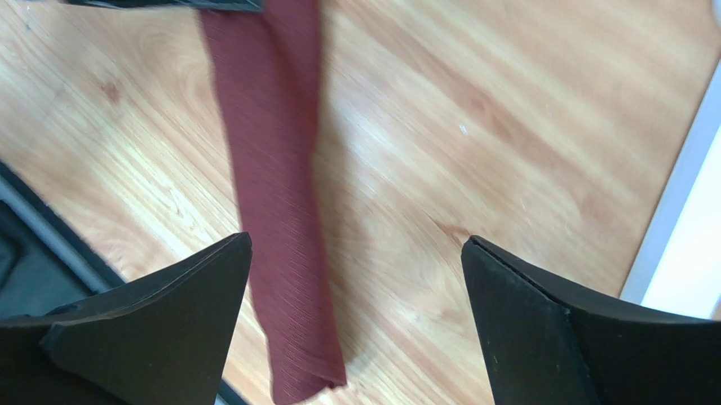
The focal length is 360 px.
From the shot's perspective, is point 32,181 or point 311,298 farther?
point 32,181

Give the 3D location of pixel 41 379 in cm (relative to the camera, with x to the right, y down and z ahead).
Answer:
(-5.0, 2.8, 5.6)

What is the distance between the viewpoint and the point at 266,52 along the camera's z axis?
0.216 meters

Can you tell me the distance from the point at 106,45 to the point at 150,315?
0.871 ft

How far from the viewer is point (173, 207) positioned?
0.265 m

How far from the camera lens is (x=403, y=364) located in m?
0.238

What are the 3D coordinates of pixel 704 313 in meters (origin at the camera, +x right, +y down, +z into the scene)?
(0.166, 0.054, 0.177)

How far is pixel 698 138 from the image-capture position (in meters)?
0.171

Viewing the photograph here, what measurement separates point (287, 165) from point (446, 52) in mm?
115

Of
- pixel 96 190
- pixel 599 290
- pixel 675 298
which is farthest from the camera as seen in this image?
pixel 96 190

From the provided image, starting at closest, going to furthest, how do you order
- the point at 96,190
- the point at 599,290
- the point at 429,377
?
the point at 599,290 < the point at 429,377 < the point at 96,190

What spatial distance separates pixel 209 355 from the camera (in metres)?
0.111

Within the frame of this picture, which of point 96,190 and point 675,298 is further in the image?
point 96,190

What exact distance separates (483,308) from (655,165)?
13.6cm

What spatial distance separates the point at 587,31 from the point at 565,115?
42mm

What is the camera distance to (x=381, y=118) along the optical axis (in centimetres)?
21.7

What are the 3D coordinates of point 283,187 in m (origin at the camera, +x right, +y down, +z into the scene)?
(-0.049, -0.009, 0.230)

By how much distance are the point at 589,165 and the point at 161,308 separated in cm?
20.5

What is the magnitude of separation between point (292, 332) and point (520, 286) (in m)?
0.175

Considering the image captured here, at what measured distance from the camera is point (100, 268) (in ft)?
0.989

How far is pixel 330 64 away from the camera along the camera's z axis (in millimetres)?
220

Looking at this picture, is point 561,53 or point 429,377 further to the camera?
point 429,377

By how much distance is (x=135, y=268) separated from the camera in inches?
11.19
